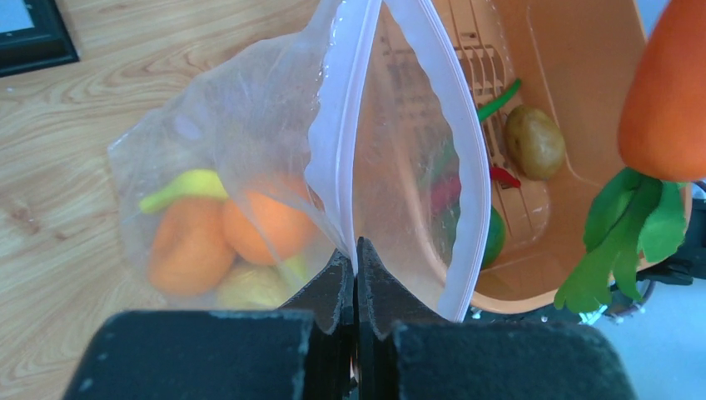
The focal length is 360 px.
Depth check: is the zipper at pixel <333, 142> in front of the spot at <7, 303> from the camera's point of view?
yes
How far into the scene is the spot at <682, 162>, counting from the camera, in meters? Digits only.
0.136
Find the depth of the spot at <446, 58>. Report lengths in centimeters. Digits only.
14.8
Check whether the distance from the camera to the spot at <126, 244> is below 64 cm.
yes
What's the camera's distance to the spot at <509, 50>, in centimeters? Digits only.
46.1
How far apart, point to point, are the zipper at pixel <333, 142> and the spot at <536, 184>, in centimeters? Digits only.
39.5
